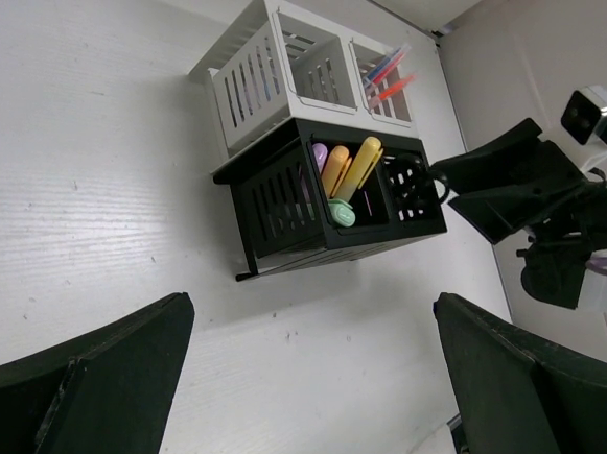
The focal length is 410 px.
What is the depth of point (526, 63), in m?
0.84
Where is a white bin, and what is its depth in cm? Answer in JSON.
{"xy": [283, 63], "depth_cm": 31.8}
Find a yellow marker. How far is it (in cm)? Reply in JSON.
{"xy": [370, 153], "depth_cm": 34.8}
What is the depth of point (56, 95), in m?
0.32
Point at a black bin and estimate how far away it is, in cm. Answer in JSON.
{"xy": [288, 230], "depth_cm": 34.8}
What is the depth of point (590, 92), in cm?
37.0
